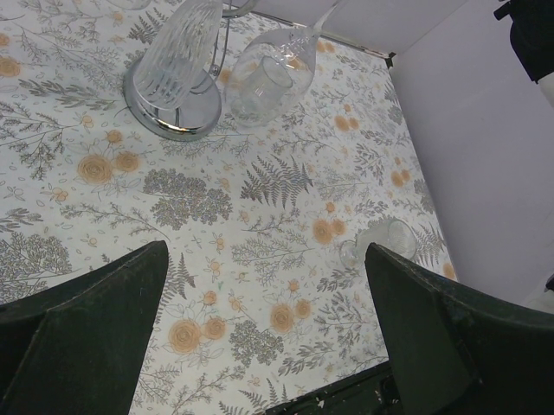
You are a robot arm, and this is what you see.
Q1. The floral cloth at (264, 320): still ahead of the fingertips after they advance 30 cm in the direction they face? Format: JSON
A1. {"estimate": false}

